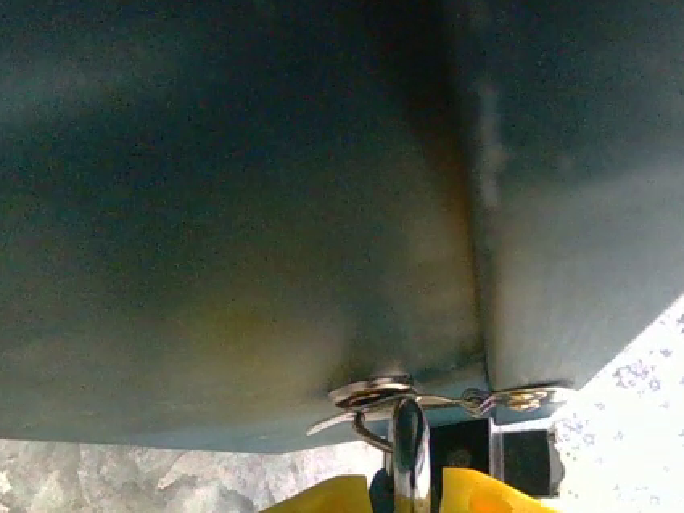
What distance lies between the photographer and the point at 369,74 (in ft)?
0.147

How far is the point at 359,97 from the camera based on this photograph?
47 mm

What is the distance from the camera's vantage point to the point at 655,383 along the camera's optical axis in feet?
1.983

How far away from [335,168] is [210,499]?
18.1 centimetres

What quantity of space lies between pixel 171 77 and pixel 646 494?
675mm

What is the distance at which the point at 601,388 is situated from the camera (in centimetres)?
61.6

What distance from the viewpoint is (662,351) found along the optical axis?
0.608 meters

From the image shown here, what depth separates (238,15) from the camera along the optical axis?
0.131ft

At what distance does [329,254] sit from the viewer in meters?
0.066

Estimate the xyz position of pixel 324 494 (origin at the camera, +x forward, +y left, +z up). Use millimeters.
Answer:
(82, 2, -31)

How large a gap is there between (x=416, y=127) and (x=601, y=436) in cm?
64.3

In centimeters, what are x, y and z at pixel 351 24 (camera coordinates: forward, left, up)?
(4.1, -0.1, 1.5)

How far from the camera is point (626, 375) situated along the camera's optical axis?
24.11 inches

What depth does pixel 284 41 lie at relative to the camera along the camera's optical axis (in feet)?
0.137

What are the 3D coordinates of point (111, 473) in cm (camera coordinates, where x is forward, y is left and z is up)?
(15.5, 5.6, -5.3)
